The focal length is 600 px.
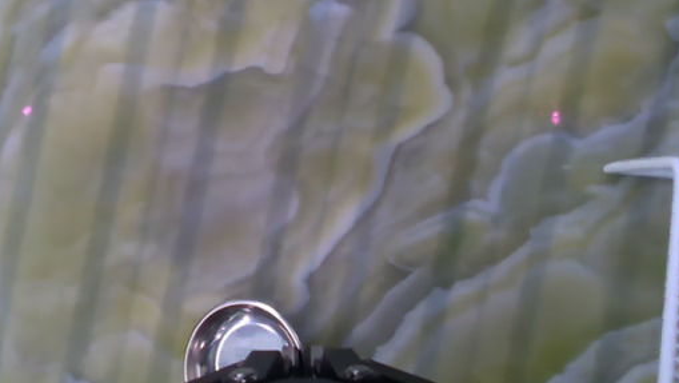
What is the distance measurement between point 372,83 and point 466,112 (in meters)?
0.045

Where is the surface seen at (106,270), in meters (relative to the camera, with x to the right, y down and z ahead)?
(-0.110, 0.037, 0.279)

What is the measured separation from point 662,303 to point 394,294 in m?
0.120

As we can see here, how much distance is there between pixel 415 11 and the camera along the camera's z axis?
278mm

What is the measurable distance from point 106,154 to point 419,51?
0.503 feet

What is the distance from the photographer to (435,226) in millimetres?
279

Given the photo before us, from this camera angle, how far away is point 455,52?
278 mm

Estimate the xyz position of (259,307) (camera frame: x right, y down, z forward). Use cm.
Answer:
(-3.4, 5.0, 25.7)

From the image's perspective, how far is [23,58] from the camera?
10.95 inches

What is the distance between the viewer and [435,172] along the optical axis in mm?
279

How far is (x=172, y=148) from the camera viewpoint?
0.914ft

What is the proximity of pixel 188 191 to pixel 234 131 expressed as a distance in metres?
0.035

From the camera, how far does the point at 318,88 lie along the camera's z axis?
278mm

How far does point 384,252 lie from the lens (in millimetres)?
279

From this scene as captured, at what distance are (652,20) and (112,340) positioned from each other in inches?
11.31

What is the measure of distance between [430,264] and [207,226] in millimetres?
105

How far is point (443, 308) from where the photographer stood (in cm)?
28.0

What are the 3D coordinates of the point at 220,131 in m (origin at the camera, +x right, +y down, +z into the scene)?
(-0.055, -0.028, 0.279)
